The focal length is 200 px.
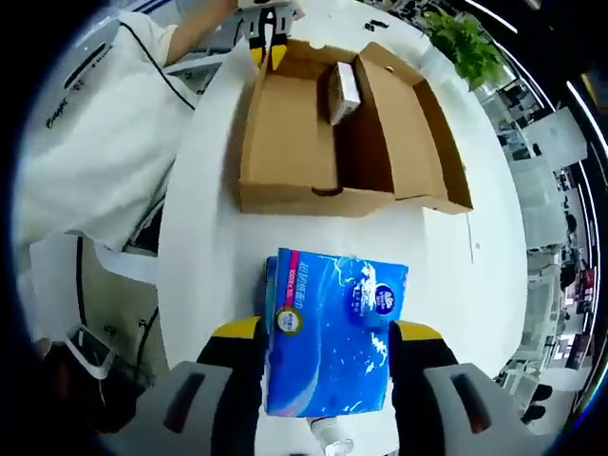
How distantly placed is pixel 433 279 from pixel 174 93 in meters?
0.568

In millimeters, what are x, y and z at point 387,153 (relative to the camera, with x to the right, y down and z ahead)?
(77, -89, 206)

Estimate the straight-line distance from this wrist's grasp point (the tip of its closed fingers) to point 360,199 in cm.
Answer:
11.9

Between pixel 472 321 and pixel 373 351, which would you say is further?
pixel 472 321

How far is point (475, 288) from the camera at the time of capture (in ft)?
1.152

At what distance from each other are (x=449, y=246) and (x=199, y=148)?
469 millimetres

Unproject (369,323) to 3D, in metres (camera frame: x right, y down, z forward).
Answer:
(0.034, 0.063, 0.124)

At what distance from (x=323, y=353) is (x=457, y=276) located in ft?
1.169

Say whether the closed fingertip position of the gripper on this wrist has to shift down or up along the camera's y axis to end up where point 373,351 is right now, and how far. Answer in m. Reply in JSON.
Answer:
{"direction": "down", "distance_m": 0.030}

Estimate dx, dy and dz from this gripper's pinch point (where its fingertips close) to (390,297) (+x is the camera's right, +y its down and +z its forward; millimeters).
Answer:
(40, -8, 4)

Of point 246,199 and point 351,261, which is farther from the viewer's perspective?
point 246,199

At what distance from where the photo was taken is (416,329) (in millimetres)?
85

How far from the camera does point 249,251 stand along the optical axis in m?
0.233

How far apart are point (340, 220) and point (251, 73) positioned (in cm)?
33.7

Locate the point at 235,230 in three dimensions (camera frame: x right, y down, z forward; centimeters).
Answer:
(-10.4, -0.2, 23.3)

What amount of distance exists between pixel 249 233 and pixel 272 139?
0.141 metres

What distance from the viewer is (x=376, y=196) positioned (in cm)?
19.1

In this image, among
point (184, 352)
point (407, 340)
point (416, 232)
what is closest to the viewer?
point (407, 340)

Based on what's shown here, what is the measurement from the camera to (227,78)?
0.268 meters

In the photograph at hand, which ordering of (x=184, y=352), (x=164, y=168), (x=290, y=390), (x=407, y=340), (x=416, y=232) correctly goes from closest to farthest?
(x=407, y=340) → (x=290, y=390) → (x=184, y=352) → (x=164, y=168) → (x=416, y=232)

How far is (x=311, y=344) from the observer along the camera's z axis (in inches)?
4.46

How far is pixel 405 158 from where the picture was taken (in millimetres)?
226

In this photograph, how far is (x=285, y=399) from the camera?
0.331 feet

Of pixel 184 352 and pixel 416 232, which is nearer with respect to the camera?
pixel 184 352

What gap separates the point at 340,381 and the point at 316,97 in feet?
1.325

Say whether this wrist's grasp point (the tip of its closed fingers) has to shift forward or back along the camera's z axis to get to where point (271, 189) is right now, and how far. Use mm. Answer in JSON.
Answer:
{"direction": "forward", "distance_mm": 39}

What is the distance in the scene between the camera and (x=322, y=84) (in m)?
0.320
